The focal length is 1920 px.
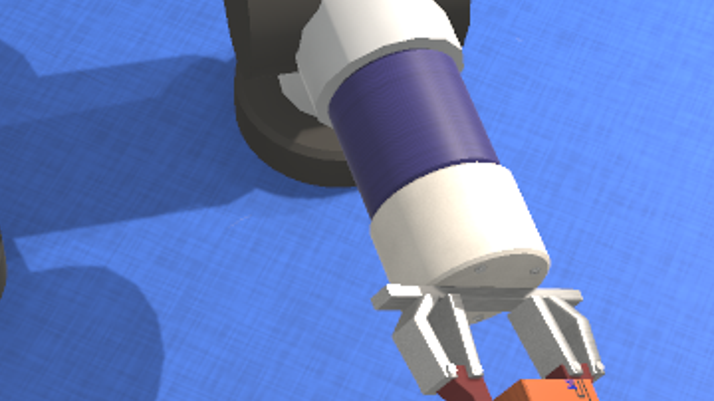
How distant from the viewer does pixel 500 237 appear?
0.805 meters

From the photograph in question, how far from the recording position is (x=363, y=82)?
846 millimetres

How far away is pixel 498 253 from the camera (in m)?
0.801

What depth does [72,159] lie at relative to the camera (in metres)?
1.149

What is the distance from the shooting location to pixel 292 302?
3.601 ft

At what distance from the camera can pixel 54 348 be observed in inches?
42.22

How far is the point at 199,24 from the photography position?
47.88 inches
